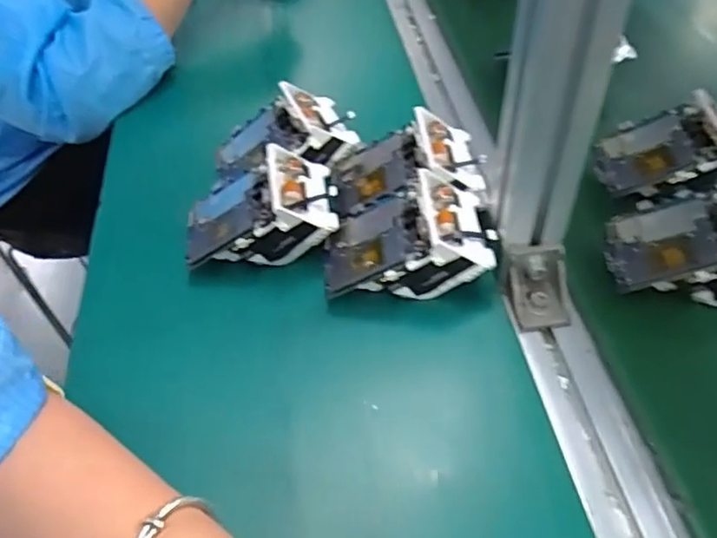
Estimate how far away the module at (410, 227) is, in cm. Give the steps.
Edges: (330, 237), (496, 237)
Actual size ≈ 11.8 cm
Size in pixels = 496 − 330 = 166 px
Focal length ≈ 610 px
Distance from the camera = focal length × actual size ÷ size in pixels = 610 × 11.8 ÷ 166 = 43.4 cm
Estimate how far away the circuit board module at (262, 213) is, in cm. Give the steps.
Edges: (193, 267), (320, 164)
Actual size ≈ 12.4 cm
Size in pixels = √((320 − 193)² + (267 − 164)²) = 164 px
Distance from the camera = focal length × actual size ÷ size in pixels = 610 × 12.4 ÷ 164 = 46.1 cm
